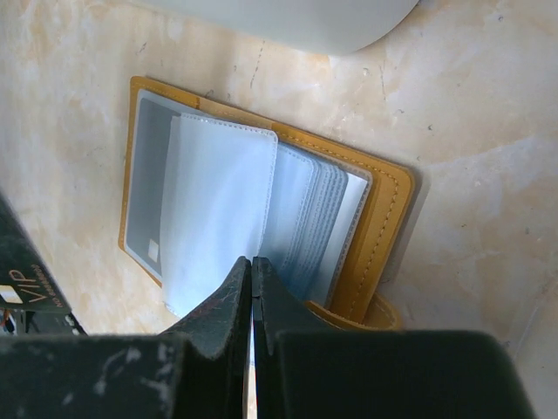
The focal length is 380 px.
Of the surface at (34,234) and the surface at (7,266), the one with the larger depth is the surface at (34,234).
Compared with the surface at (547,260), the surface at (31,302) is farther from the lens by 64 mm.
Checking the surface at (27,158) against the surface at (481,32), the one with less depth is the surface at (481,32).
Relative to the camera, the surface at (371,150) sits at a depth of 122 mm.
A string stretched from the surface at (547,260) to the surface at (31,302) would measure 189 mm.
